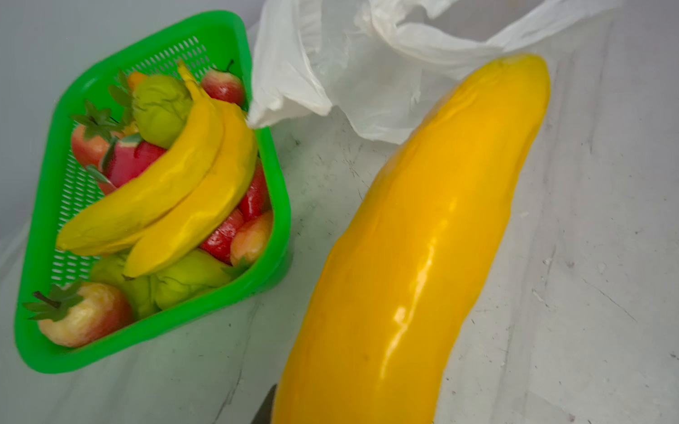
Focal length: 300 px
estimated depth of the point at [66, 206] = 342 millimetres
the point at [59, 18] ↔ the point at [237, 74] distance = 231 millimetres
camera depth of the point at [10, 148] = 442 millimetres
